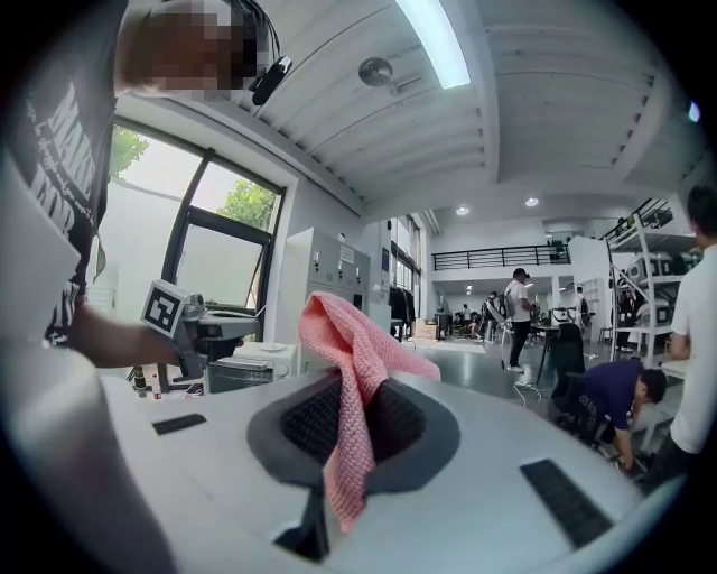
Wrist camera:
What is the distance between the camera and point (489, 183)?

1.51m.

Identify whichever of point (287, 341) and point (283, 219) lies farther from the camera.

Point (283, 219).

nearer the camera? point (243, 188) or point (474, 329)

Point (243, 188).

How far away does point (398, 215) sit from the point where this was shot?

2.36m.

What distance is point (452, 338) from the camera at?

5.18m.

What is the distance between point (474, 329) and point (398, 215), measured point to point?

5.14m.

